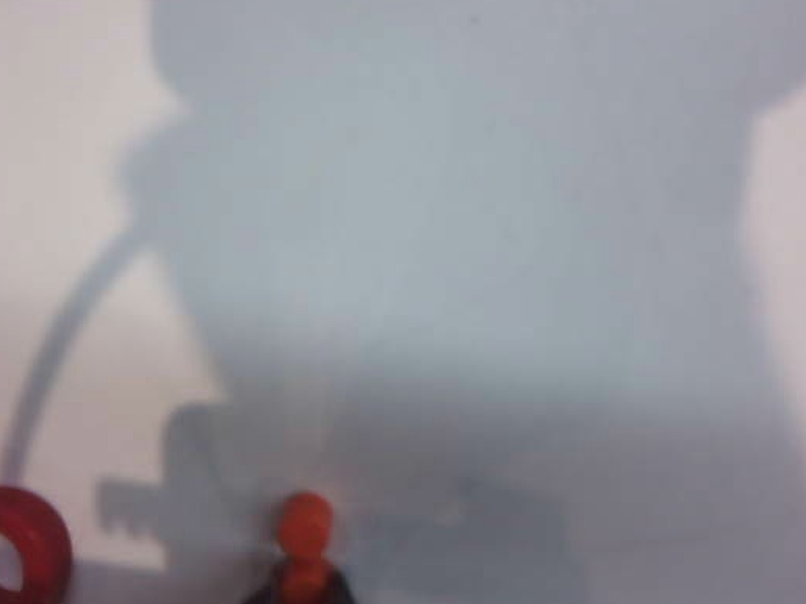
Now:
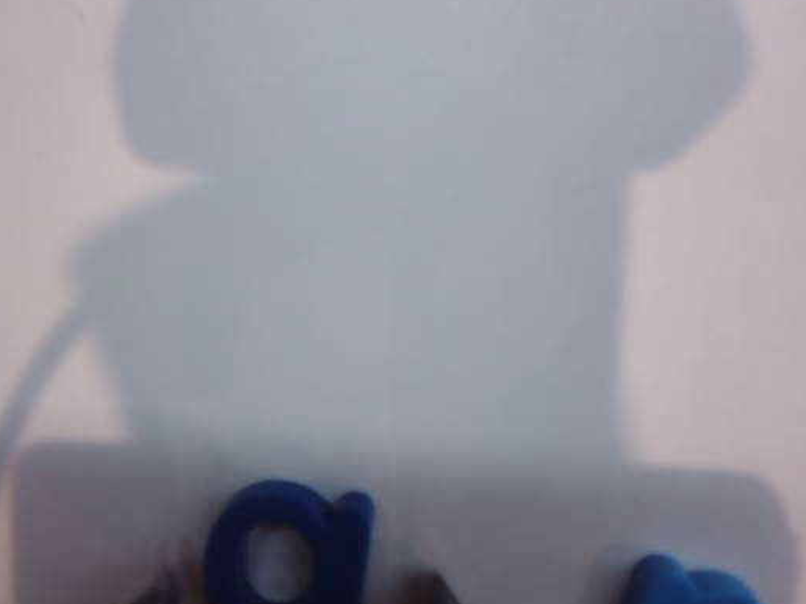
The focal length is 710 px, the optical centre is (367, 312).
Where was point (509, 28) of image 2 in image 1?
out of view
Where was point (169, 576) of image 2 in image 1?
on the gripper
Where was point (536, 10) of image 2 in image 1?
out of view
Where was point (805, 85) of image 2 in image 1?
out of view
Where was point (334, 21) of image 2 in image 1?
out of view
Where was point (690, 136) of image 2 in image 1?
out of view
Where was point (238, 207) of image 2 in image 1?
out of view
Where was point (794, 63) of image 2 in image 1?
out of view
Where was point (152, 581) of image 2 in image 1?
on the gripper
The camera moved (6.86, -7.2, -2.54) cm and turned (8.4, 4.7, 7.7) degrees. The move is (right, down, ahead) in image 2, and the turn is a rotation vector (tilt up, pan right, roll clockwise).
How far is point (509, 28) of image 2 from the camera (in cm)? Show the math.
In image 1: out of view, so can't triangulate
Depth by eye ≈ 9.1 cm
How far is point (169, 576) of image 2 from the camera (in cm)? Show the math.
In image 1: it moves with the camera, so can't triangulate
Depth by eye ≈ 9.7 cm
